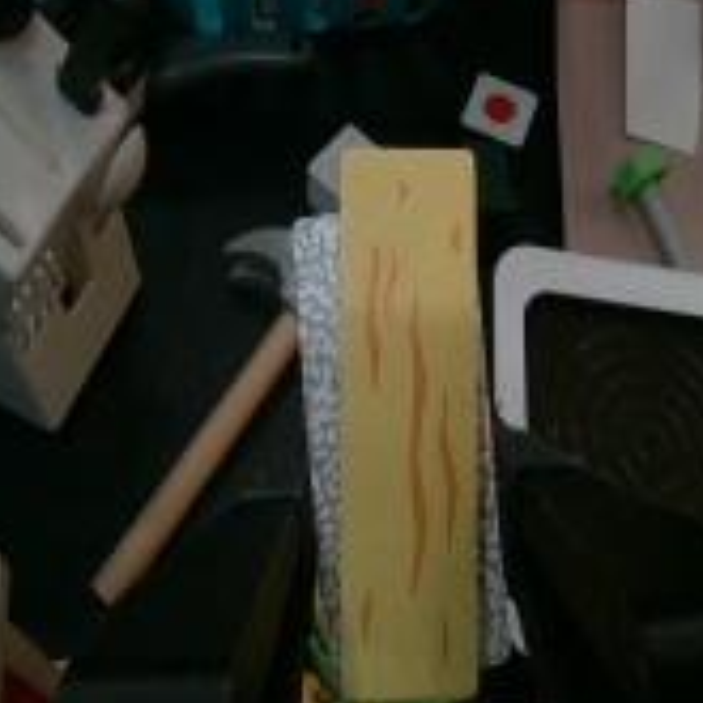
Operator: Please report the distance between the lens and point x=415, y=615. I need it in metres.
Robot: 0.093m
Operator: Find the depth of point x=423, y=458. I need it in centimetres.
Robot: 9.4cm
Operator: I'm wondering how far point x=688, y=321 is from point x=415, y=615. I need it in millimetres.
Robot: 264mm
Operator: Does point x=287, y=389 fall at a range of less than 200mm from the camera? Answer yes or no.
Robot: no
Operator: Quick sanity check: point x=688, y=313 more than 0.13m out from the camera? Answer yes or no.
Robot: yes
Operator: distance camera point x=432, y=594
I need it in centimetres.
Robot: 9.3cm
